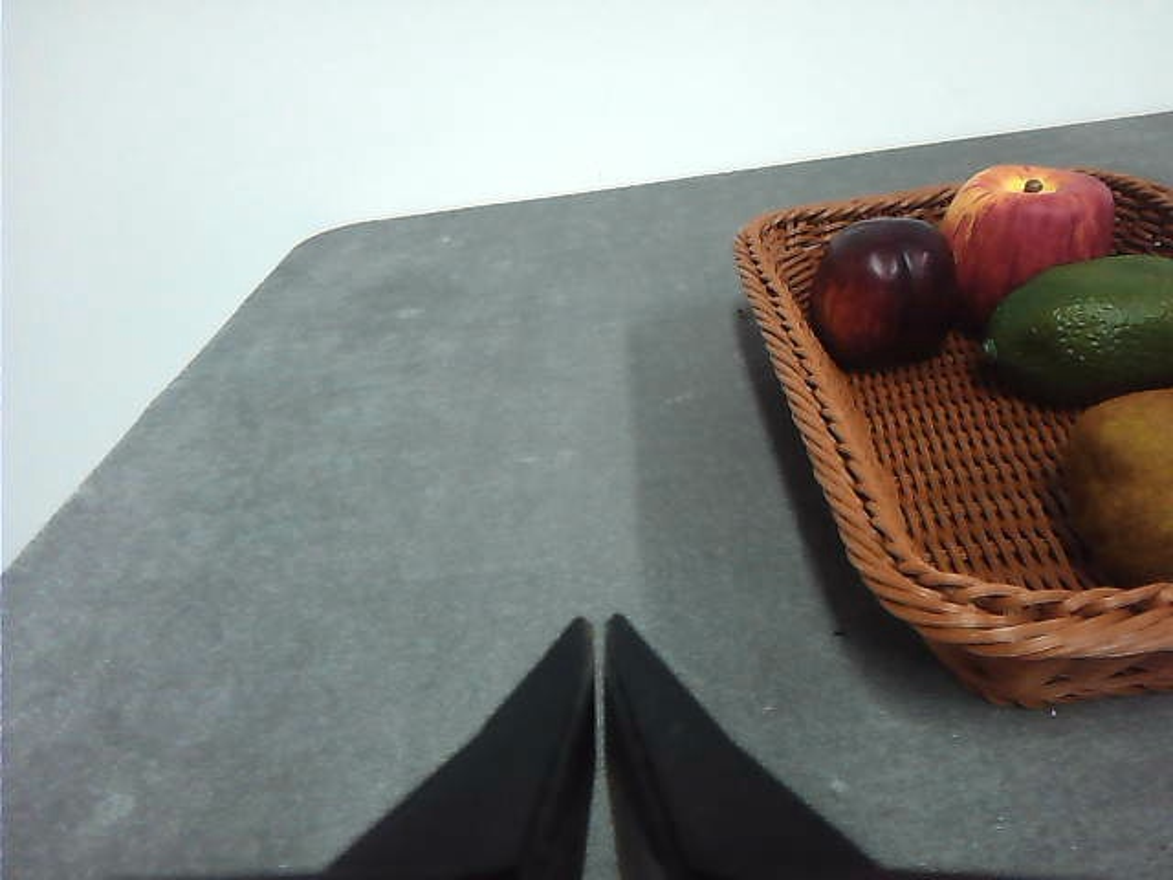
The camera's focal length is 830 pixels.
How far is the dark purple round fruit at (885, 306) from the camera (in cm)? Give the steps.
Physical span ≈ 6.3 cm
Edge pixels: (870, 220), (895, 363)
Span in pixels = √((895 - 870)² + (363 - 220)²) = 145 px
Distance from the camera = focal length · physical span / span in pixels = 830 · 6.3 / 145 = 36.1 cm
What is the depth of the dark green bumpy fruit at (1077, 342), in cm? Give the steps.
Physical span ≈ 5.5 cm
Edge pixels: (1077, 263), (1077, 406)
Span in pixels = 406 - 263 = 143 px
Distance from the camera = focal length · physical span / span in pixels = 830 · 5.5 / 143 = 31.9 cm
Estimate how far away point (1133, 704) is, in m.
0.231
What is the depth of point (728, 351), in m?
0.436
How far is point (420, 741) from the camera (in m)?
0.253
